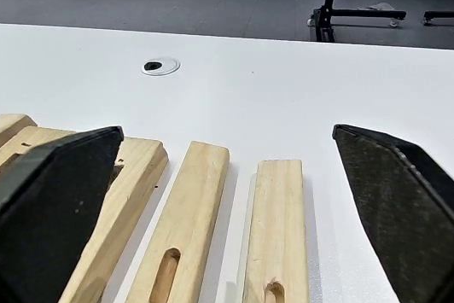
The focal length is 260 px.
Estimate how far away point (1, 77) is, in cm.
39.3
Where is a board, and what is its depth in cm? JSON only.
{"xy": [276, 272], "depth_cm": 14.5}
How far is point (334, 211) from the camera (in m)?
0.198
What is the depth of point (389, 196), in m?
0.067
